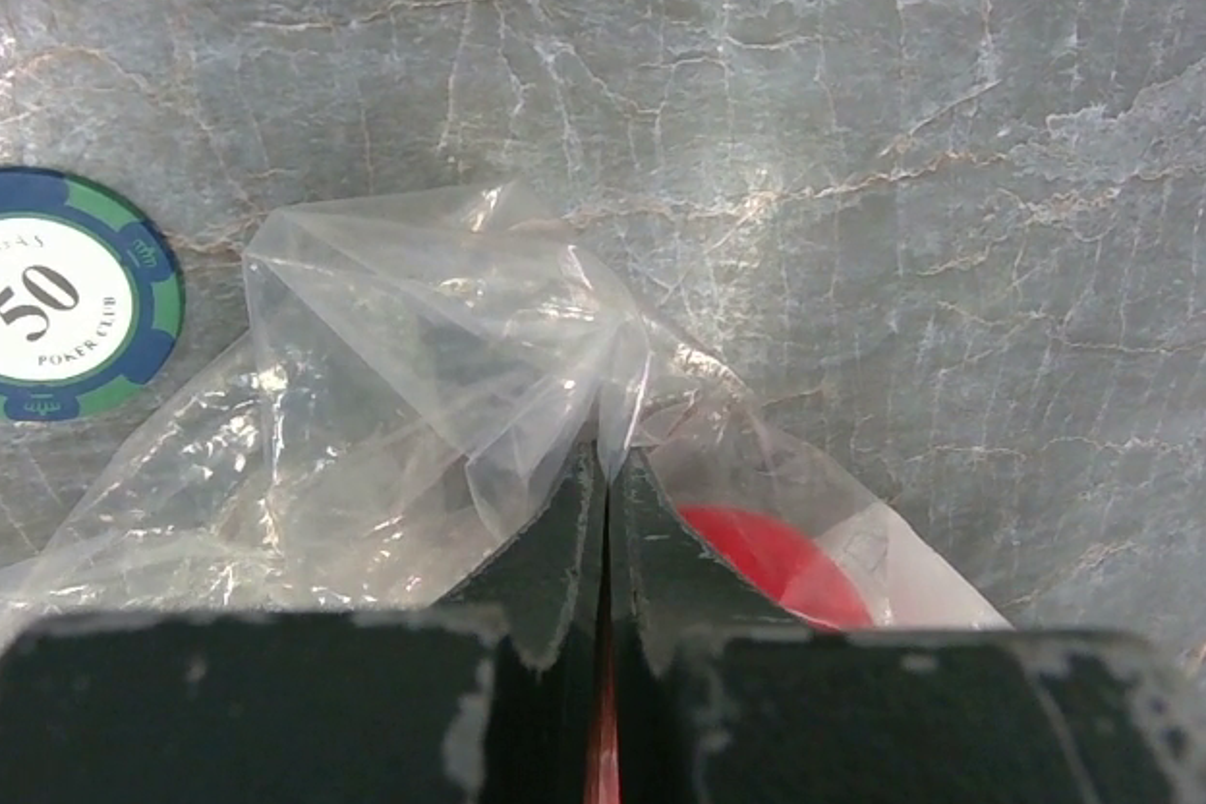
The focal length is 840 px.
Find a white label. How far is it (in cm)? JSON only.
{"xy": [29, 308], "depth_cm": 12.8}
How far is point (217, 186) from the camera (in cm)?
13.5
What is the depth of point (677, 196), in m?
0.170
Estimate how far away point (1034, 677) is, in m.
0.032
